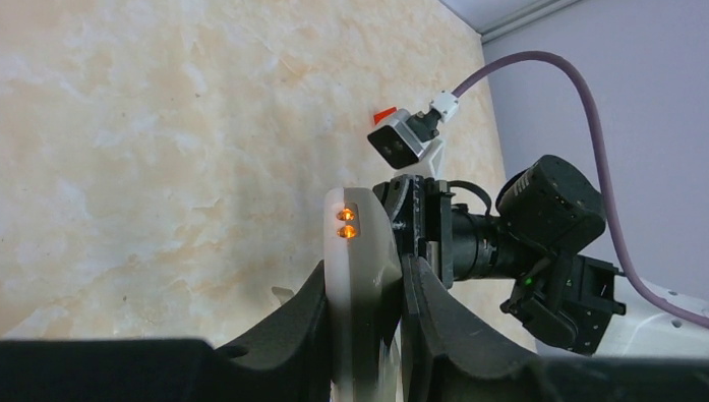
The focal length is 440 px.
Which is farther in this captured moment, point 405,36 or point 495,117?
point 495,117

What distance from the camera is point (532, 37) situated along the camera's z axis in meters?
0.887

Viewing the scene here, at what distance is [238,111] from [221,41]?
63 millimetres

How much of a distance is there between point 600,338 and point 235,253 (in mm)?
300

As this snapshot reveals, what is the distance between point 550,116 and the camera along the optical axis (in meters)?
0.854

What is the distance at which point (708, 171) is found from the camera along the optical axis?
26.84 inches

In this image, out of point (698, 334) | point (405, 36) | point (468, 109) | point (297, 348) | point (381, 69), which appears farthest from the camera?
point (468, 109)

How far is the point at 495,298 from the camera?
69.7 centimetres

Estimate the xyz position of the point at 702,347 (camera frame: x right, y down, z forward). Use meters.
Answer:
(0.262, 0.110, 0.313)

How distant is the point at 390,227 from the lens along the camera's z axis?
0.136m

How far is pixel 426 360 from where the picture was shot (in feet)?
0.280

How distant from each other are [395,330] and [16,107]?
0.264 metres

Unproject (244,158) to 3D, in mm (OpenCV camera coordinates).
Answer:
(-93, -36, 378)

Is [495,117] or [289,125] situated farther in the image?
[495,117]

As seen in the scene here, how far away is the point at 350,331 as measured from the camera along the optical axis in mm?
115

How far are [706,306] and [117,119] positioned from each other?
46.5 centimetres

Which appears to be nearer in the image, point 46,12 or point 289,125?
point 46,12

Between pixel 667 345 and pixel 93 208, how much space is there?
420 mm

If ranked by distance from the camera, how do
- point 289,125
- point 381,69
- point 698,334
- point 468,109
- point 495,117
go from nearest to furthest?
point 698,334 < point 289,125 < point 381,69 < point 468,109 < point 495,117

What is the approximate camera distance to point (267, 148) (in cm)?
40.0

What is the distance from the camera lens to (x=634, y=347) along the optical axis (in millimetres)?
330

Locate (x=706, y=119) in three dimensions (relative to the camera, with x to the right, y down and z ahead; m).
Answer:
(0.575, -0.133, 0.687)

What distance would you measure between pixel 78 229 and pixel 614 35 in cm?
88.6
